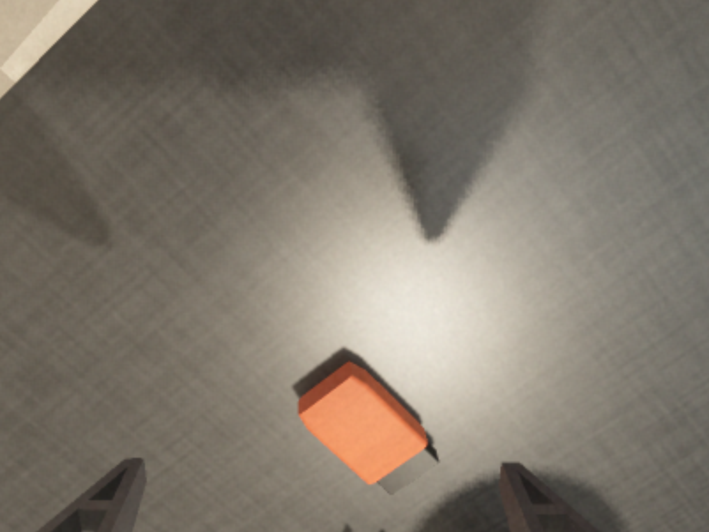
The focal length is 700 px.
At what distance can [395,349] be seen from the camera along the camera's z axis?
0.22m

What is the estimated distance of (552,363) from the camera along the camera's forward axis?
227 millimetres

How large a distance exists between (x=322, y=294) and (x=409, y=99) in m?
0.06

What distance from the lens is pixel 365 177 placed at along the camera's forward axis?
0.20 m

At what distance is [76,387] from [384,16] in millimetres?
148

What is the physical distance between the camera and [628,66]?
189 mm

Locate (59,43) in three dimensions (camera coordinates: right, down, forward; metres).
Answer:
(-0.077, -0.058, 0.177)

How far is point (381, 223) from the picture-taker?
0.20 m

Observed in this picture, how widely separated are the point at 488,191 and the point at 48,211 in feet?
0.41

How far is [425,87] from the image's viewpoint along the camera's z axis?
0.19 meters

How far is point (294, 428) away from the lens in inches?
9.13

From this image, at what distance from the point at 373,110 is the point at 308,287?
0.06 meters

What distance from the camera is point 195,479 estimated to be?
238mm

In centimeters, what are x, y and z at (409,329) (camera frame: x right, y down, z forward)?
(1.7, 2.0, 21.9)

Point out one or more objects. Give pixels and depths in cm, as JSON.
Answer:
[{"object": "plug", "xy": [366, 428], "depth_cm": 22.1}]
